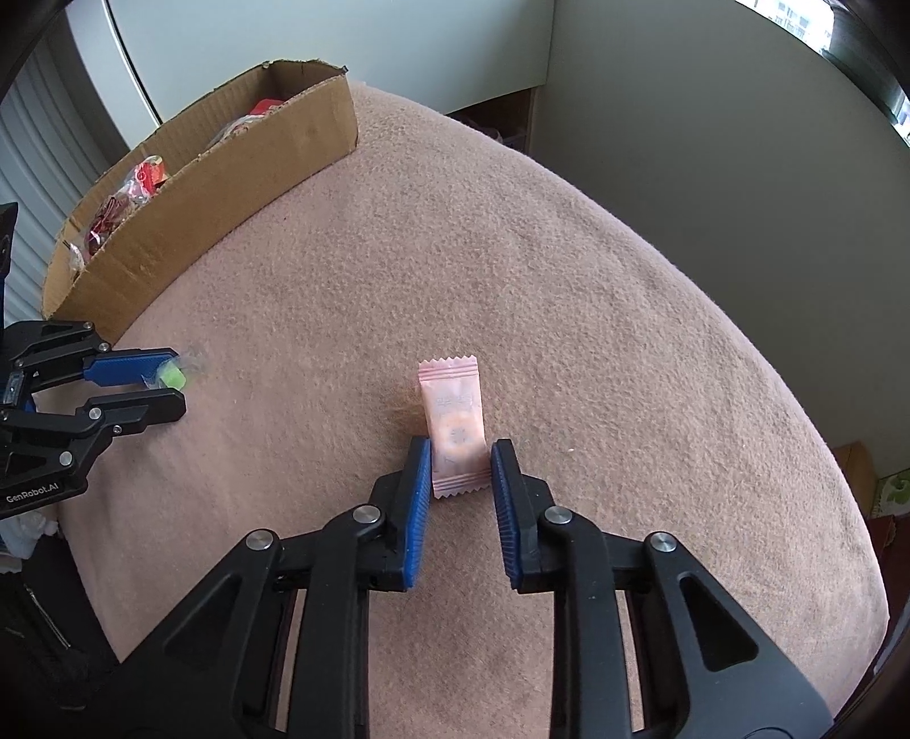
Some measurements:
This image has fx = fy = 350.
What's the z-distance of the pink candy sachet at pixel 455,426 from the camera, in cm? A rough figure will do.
12 cm.
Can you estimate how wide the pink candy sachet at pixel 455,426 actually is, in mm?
20 mm.
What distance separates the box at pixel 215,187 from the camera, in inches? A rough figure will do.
6 in.
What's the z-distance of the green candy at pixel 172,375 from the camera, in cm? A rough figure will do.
14 cm.
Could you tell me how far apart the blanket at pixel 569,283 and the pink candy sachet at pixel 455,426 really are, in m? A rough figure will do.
0.09 m.
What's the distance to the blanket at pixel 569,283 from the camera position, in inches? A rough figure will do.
6 in.
